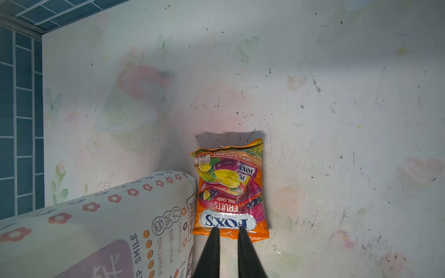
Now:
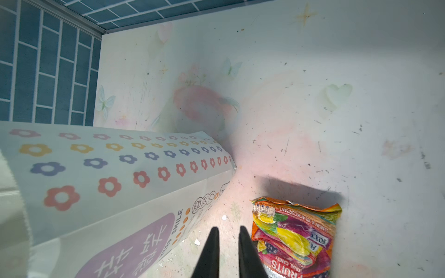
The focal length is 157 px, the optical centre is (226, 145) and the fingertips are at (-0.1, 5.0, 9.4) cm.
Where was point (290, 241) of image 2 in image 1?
[226, 180]
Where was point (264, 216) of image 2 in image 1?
[203, 165]
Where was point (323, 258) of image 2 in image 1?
[252, 186]
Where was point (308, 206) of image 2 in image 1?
[237, 146]
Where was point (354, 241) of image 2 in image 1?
[279, 169]
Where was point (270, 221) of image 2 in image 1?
[208, 167]
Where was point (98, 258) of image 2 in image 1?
out of view
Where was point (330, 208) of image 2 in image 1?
[253, 142]
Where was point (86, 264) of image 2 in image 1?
out of view
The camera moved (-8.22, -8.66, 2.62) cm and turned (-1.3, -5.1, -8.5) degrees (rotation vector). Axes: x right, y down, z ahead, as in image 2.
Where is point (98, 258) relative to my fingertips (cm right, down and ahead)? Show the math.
Same point in image 1: out of view, so can't triangulate
Depth ≈ 10.1 cm
Right of the camera ≈ -8.3 cm
Down from the camera ≈ 6.9 cm
From the fingertips = (right, down, depth) − fingertips = (-8.3, 6.9, 10.1) − (-0.1, 5.0, 9.4) = (-8.2, 1.9, 0.7) cm
Is that point where the fingertips would close? no
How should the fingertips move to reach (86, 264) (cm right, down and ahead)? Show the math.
Same point in image 1: out of view, so can't triangulate
Depth ≈ 9.6 cm
Right of the camera ≈ -8.7 cm
Down from the camera ≈ 6.8 cm
From the fingertips = (right, down, depth) − fingertips = (-8.7, 6.8, 9.6) − (-0.1, 5.0, 9.4) = (-8.6, 1.8, 0.2) cm
Is that point where the fingertips would close? no
